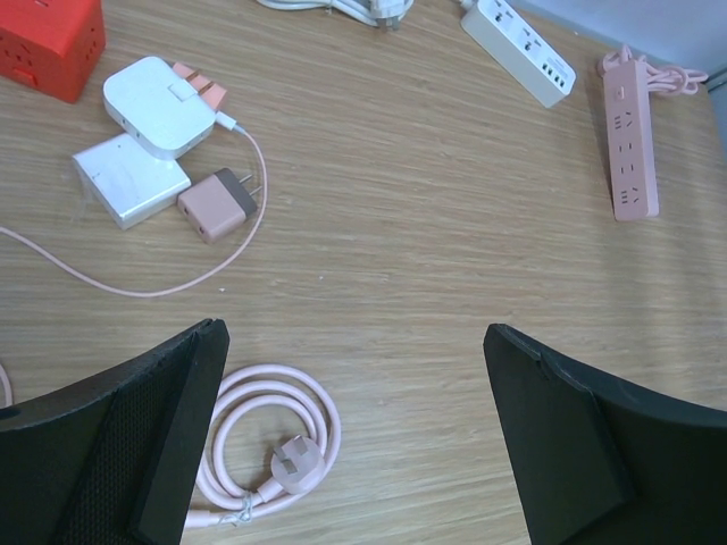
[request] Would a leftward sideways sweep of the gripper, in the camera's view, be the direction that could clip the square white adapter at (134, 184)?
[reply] yes
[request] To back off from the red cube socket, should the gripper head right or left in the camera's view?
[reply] right
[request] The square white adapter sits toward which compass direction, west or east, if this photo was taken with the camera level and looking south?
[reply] east
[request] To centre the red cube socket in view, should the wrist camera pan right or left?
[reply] left
